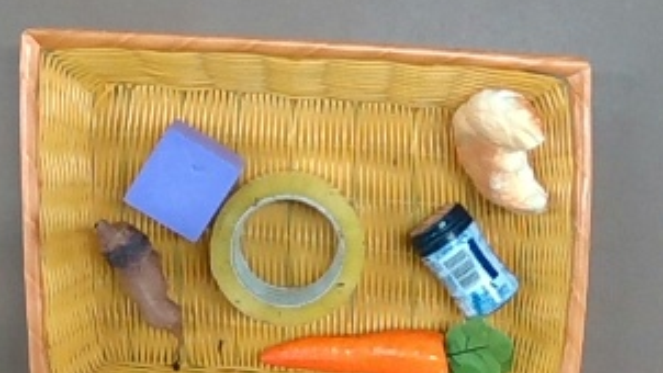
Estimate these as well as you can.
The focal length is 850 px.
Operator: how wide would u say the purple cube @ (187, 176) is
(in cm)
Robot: Looks like 5.9 cm.
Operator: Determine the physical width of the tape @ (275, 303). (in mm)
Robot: 110 mm or so.
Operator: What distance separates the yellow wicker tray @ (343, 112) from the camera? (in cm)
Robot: Estimated at 64.5 cm.
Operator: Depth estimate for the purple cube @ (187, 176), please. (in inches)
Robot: I'd estimate 23.2 in.
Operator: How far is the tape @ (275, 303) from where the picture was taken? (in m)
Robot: 0.633 m.
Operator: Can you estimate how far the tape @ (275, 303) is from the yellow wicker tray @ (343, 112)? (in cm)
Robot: Roughly 15.3 cm.
